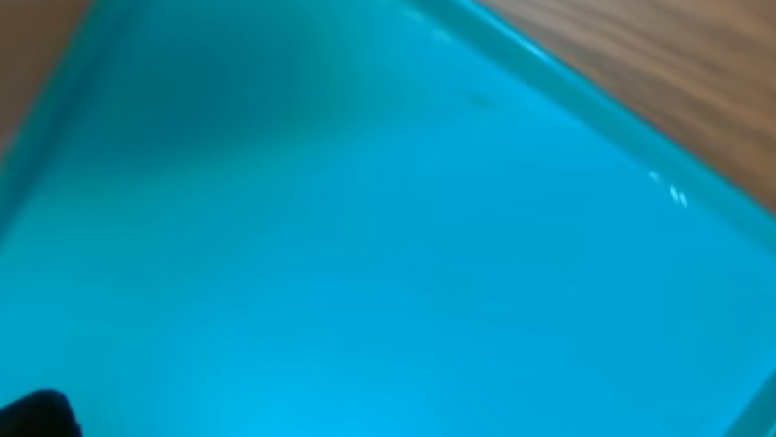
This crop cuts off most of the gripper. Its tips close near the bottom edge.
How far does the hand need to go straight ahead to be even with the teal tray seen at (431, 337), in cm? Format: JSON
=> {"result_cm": 22.8}
